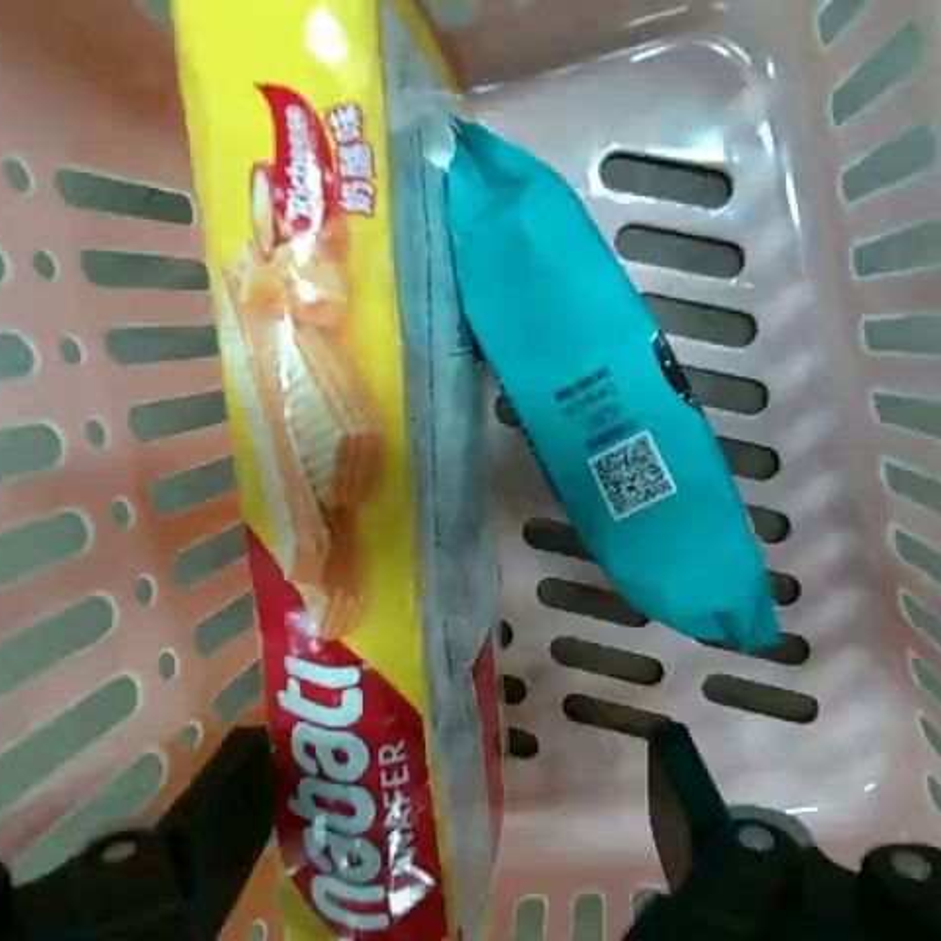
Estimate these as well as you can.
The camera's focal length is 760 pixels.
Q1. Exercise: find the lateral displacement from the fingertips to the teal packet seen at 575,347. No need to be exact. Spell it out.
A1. Right one inch

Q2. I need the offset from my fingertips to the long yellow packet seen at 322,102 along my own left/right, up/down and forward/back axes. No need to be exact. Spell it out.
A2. Left one inch / up four inches / back one inch

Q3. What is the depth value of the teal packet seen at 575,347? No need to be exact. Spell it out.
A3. Six inches

